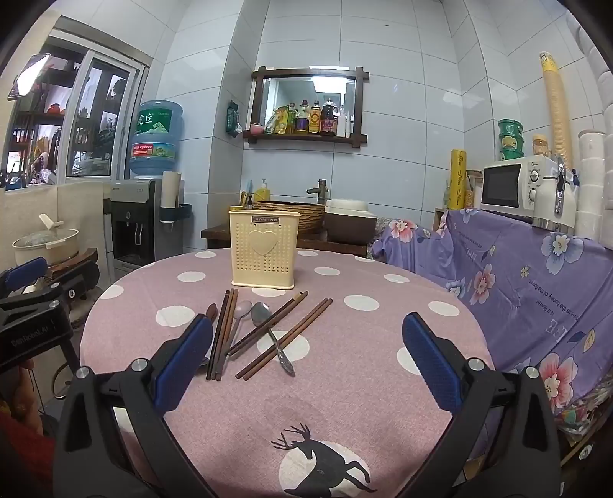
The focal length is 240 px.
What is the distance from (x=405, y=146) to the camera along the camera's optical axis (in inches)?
50.33

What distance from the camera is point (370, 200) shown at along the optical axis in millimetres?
1384

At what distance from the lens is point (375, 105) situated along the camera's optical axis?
49.01 inches

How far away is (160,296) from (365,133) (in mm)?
1376

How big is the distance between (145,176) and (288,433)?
46.92 inches

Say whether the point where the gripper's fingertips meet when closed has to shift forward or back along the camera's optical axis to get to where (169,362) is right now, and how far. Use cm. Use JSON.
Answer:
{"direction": "back", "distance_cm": 6.4}

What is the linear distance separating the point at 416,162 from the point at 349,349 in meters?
1.36

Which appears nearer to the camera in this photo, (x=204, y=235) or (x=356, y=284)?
(x=356, y=284)

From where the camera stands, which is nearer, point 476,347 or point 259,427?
point 259,427

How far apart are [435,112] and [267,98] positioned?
1122 millimetres

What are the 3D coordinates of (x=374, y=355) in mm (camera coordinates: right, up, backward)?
(89, -140, -275)

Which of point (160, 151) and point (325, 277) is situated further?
point (160, 151)

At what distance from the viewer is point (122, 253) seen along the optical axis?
3.112 ft

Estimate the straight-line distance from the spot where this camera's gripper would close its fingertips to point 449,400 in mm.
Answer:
88

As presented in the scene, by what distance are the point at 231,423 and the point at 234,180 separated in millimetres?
1386

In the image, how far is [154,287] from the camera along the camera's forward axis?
0.41 m

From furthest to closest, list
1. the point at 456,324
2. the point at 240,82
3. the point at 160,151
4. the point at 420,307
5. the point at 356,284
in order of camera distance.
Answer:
the point at 240,82, the point at 160,151, the point at 356,284, the point at 420,307, the point at 456,324

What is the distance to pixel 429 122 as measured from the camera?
1214 mm

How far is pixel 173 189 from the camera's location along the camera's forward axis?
2.972 ft

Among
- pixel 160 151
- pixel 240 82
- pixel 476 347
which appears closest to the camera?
pixel 476 347

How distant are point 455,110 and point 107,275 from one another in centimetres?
234.5

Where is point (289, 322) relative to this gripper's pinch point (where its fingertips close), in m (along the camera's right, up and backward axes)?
(-0.027, -0.078, -0.219)

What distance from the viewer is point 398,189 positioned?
4.414ft

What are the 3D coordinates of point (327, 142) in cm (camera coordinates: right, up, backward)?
(13.1, 64.5, -134.3)

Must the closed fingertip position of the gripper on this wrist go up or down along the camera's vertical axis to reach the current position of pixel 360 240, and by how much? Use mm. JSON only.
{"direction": "up", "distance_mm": 68}

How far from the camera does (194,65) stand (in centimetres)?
94.5

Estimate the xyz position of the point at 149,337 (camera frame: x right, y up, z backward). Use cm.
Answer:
(-21.5, -12.3, -25.2)
